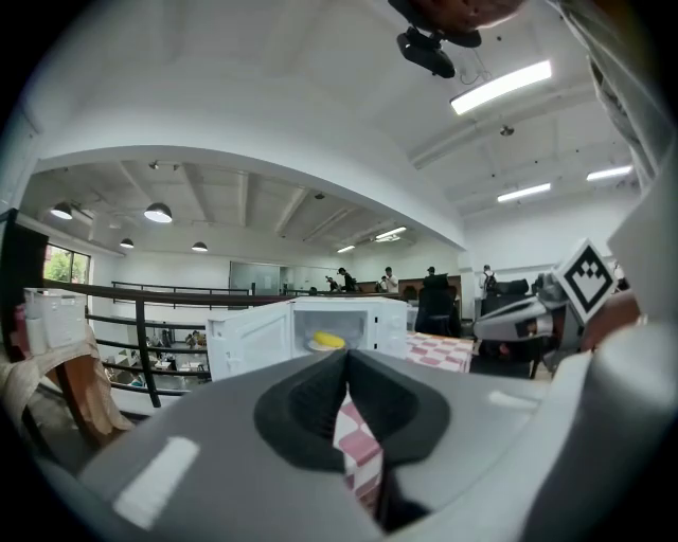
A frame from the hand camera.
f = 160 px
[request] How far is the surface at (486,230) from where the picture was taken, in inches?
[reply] ~143.6 in
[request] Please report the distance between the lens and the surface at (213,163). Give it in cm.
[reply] ~103.3 cm
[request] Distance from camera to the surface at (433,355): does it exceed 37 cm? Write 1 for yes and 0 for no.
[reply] 1
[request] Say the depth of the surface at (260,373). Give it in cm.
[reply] ~6.5 cm
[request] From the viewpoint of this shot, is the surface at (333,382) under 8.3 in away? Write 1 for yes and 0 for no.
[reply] 1
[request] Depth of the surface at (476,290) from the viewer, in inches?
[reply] ~145.6 in
